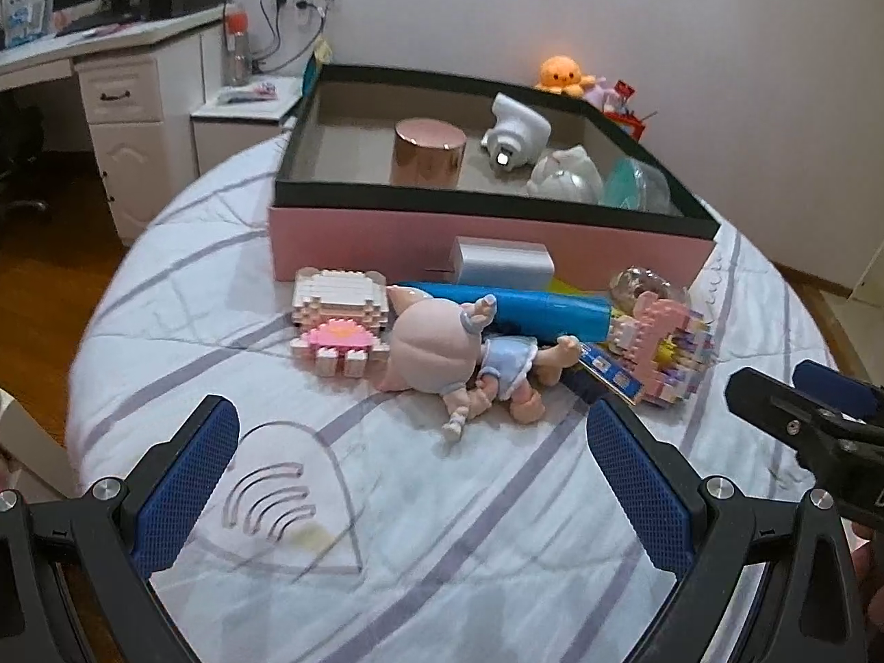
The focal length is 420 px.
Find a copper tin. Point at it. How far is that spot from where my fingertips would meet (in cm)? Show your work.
Where the fingertips would meet: at (408, 387), depth ≈ 13.1 cm
Copper tin: at (427, 152), depth ≈ 24.1 cm
Forward = object depth − fingertip depth = 24.1 − 13.1 = 11.0 cm
Right of the fingertips ≈ 1.1 cm
Down from the fingertips ≈ -10.8 cm
Straight-line distance = √(forward² + right² + down²) = √(11.0² + 1.1² + (-10.8)²) = 15.5 cm
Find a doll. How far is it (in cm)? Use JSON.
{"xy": [439, 357], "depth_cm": 16.1}
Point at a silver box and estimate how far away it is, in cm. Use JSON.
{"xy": [504, 261], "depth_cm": 19.9}
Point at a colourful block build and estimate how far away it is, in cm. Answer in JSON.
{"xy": [669, 354], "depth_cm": 17.3}
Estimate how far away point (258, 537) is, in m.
0.12
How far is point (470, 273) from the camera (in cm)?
19.9
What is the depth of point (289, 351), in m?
0.18
